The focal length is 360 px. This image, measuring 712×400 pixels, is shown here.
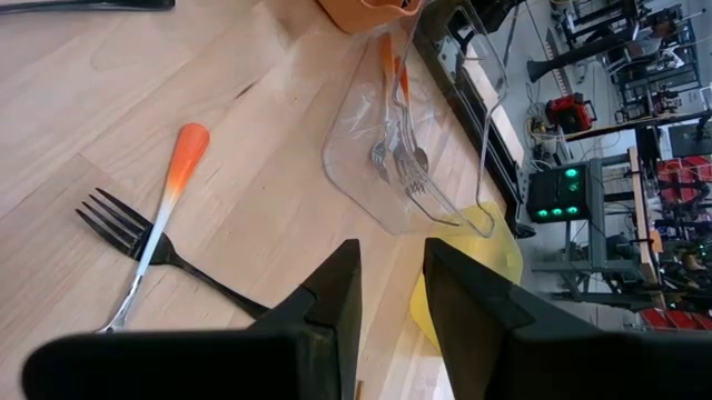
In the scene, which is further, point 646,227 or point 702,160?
point 702,160

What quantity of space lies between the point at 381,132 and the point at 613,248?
10.786 ft

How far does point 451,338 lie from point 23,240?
0.718 ft

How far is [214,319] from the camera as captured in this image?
250 millimetres

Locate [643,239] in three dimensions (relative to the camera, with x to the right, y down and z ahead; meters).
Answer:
(2.196, 0.319, 2.711)

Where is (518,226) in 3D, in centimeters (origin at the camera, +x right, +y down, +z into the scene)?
(29.6, 5.1, 64.6)

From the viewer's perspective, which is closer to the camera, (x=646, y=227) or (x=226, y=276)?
(x=226, y=276)

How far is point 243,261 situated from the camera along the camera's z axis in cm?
27.3

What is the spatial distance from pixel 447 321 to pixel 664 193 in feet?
13.969

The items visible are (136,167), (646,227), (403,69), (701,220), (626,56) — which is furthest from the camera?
(626,56)

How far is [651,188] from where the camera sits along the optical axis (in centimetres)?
320.8

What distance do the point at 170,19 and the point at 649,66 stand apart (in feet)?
18.993

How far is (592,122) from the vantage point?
3.955 meters

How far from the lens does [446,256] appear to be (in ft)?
0.294

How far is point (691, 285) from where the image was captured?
2914 mm

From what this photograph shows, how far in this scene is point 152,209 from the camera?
0.232 m

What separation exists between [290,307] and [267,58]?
0.983 feet

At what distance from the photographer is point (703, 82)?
402.4cm

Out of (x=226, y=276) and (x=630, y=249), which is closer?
(x=226, y=276)

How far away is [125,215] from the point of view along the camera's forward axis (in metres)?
0.219

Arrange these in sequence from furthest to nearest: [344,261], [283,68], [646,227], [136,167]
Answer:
[646,227] → [283,68] → [136,167] → [344,261]

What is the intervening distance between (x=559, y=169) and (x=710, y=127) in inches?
52.59

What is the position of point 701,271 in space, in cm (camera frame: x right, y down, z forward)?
(284.8, 61.0, 293.7)
